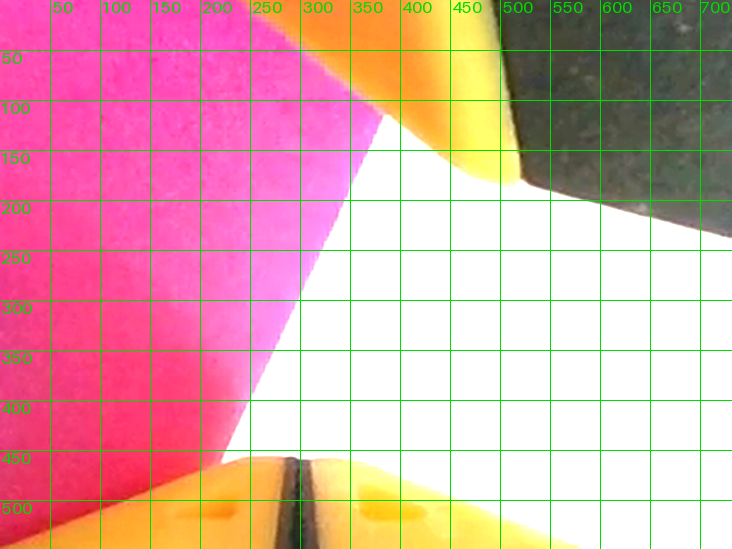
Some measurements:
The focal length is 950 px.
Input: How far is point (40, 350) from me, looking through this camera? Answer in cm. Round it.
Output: 9
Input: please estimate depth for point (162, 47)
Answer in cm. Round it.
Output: 9
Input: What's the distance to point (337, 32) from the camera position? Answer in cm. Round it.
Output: 7
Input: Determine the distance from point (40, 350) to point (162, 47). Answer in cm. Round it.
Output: 3
